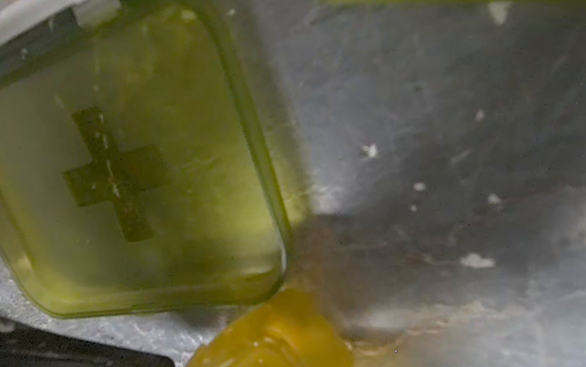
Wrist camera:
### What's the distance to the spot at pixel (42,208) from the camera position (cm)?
13.6 cm.

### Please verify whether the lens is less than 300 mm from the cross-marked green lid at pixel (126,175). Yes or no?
Yes.

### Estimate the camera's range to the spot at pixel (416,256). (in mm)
109 mm.

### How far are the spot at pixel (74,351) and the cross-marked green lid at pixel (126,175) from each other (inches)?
1.8 in.

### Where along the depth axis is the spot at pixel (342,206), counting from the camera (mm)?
110 mm.

